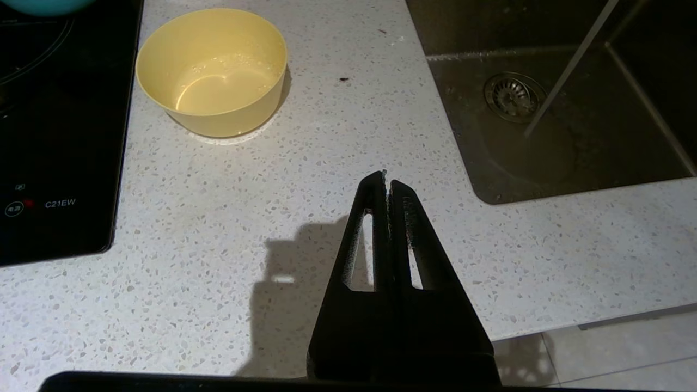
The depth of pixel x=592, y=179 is 0.569 m.
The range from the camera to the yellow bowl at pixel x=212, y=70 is 0.348 m.
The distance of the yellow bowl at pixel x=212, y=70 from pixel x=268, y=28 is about 0.073 m.
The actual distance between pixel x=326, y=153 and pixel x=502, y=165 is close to 0.369 m.
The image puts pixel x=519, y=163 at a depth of 0.578 m.
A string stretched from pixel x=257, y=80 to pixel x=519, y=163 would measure 0.434 m.
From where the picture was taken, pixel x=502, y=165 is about 0.574 m away.
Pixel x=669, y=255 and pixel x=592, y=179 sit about 0.318 m from each other.
